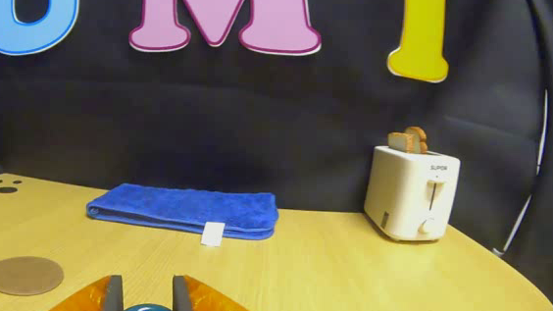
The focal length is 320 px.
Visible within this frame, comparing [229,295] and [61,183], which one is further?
[61,183]

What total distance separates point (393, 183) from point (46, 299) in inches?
23.06

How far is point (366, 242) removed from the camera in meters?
0.56

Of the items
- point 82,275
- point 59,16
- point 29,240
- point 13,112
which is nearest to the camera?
point 82,275

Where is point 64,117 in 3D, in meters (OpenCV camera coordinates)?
(-0.491, -0.105, 0.613)

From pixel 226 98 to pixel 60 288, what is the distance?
0.51 metres

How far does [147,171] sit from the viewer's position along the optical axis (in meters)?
0.69

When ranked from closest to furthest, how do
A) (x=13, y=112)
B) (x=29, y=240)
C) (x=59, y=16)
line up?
(x=29, y=240)
(x=59, y=16)
(x=13, y=112)

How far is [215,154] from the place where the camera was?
68.7cm

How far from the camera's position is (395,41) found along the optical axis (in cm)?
60.9

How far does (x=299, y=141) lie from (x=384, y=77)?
9.81 inches

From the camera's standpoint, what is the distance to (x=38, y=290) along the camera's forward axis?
244mm

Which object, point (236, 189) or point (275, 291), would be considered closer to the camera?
point (275, 291)

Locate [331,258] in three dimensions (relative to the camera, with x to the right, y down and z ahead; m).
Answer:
(0.101, 0.181, 0.483)

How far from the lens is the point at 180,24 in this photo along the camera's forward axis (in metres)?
0.57

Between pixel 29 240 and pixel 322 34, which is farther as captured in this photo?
pixel 322 34

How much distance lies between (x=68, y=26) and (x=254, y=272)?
2.188ft

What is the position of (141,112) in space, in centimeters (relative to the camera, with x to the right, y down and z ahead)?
(-29.0, -10.9, 63.5)

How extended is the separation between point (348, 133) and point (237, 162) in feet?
0.85

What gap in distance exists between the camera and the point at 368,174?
732 mm

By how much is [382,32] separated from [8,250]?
0.81m

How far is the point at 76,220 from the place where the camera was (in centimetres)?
48.5

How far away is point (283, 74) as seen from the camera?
0.63 metres
